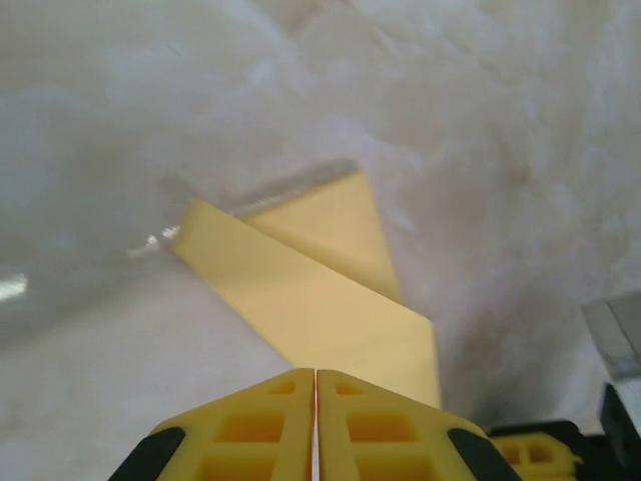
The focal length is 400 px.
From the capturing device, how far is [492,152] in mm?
194

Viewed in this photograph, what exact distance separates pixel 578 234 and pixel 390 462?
0.234 meters

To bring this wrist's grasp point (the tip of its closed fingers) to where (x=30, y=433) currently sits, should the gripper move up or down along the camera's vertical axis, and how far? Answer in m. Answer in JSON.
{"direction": "down", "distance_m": 0.019}

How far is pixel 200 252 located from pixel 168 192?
0.069ft

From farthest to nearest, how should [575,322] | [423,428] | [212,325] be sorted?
[575,322]
[212,325]
[423,428]

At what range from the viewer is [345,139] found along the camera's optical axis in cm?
15.2

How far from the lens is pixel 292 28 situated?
139 millimetres

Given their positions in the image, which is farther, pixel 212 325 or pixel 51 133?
pixel 212 325

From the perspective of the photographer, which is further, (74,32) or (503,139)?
(503,139)

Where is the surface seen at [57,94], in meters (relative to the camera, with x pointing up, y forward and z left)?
(0.041, 0.107, 0.070)

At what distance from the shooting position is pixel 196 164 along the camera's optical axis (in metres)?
0.126

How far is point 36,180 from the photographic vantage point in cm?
10.6

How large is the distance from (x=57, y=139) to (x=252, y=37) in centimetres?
6.9

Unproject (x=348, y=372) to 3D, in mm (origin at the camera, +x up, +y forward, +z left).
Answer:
(-51, 156, -13)

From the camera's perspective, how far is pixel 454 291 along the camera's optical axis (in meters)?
0.187

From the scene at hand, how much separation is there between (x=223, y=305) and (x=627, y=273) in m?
0.279

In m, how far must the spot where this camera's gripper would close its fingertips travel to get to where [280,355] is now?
0.053

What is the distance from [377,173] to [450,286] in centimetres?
6.7

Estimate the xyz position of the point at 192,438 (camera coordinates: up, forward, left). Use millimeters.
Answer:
(-30, 61, 19)

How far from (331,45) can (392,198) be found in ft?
0.210

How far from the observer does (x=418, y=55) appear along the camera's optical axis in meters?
0.167

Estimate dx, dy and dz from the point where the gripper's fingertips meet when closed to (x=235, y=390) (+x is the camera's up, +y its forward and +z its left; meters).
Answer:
(-0.017, 0.044, 0.028)

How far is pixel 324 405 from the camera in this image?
72 mm

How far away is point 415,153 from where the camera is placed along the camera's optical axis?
170 mm

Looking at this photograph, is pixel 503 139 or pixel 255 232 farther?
pixel 503 139

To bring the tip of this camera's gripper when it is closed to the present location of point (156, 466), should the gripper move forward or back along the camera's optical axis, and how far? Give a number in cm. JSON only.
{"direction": "back", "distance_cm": 4.0}

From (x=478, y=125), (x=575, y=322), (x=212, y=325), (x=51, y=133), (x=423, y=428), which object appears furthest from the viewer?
(x=575, y=322)
